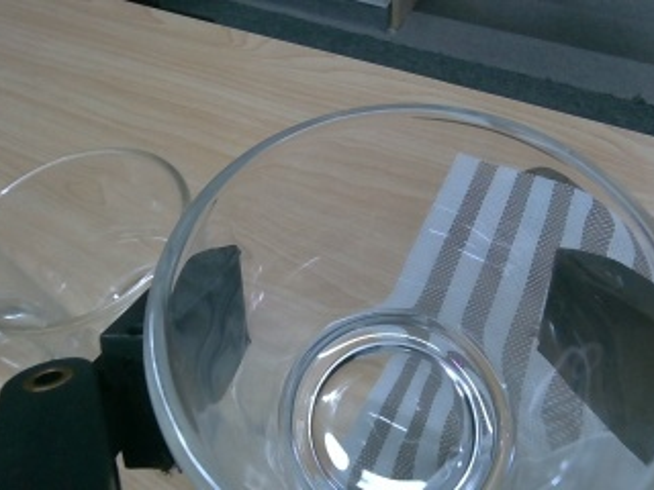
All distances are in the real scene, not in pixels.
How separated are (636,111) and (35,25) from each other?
1310 millimetres

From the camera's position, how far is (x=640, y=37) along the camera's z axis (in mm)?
1301

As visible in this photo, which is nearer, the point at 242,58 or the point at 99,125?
the point at 99,125

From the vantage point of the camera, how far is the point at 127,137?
0.984ft

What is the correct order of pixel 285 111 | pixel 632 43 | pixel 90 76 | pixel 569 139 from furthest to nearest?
pixel 632 43
pixel 90 76
pixel 285 111
pixel 569 139

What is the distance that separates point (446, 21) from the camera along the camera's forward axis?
55.90 inches

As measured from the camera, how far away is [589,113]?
1134 millimetres

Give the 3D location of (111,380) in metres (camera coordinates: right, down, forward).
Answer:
(-0.033, 0.021, 0.069)

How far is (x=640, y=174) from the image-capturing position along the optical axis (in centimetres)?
24.9

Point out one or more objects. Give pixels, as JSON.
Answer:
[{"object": "clear drinking glass", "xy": [415, 307]}]

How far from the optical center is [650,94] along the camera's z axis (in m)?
1.156

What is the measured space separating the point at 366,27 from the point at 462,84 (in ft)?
1.334

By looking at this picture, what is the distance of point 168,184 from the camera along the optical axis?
272 millimetres

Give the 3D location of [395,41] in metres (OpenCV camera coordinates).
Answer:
(0.215, -0.635, 1.371)

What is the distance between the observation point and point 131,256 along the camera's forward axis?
24.4 centimetres

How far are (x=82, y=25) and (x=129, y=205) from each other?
0.222 meters

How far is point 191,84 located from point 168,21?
9.6 cm

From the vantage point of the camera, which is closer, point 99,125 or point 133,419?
point 133,419
